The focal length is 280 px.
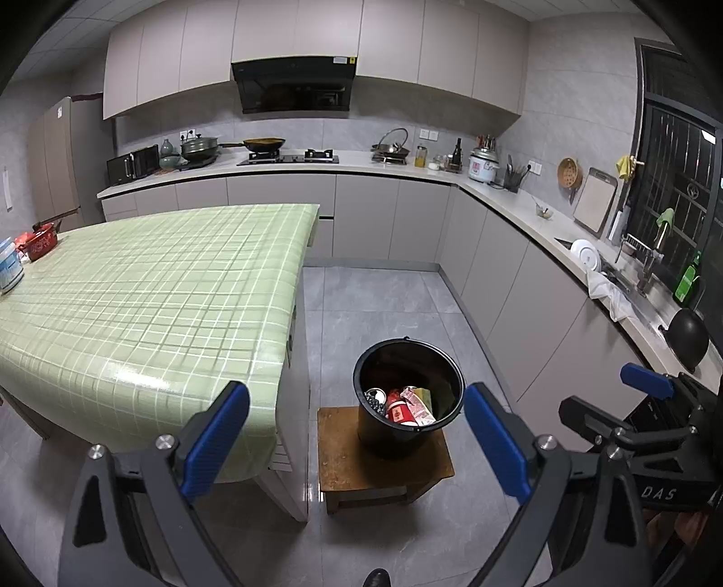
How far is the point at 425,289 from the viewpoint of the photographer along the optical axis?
6.614 feet

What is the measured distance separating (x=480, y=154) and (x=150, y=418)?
225.3 cm

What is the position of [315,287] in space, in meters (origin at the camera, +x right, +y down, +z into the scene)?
(-0.266, -0.143, 1.917)

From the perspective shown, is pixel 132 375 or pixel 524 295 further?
pixel 524 295

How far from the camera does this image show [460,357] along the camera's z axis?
1501mm

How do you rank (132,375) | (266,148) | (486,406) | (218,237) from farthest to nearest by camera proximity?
(266,148)
(218,237)
(132,375)
(486,406)

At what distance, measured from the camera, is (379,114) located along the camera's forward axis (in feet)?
6.013

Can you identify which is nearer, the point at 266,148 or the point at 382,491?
the point at 382,491

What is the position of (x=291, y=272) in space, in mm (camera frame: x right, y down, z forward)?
(-107, -62, 468)

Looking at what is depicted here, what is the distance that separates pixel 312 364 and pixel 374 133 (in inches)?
73.09

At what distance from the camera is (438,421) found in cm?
45.8

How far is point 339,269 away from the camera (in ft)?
6.969

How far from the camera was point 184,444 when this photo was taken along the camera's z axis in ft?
0.232

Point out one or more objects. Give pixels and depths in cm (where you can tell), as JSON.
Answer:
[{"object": "red pot", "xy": [42, 239]}, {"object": "small wooden stool", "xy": [384, 456], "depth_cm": 61.2}, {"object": "table", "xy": [149, 289], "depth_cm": 39.6}, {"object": "black bucket", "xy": [409, 393], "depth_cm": 58.1}]

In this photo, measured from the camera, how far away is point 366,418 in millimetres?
531

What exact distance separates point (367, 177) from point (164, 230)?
4.633 feet

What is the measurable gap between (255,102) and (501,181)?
2.065 m

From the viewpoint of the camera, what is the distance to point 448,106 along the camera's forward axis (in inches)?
69.46
